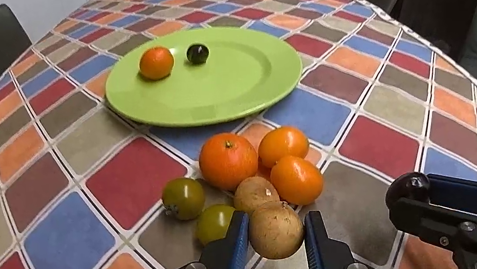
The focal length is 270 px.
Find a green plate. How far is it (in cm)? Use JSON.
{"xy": [250, 69], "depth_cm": 30.6}
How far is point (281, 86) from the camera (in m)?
0.259
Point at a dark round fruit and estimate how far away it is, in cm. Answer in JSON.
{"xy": [196, 53], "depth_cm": 29.8}
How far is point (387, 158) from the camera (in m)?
0.224
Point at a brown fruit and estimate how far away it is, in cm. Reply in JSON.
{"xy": [275, 225], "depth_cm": 11.3}
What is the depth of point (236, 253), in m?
0.094
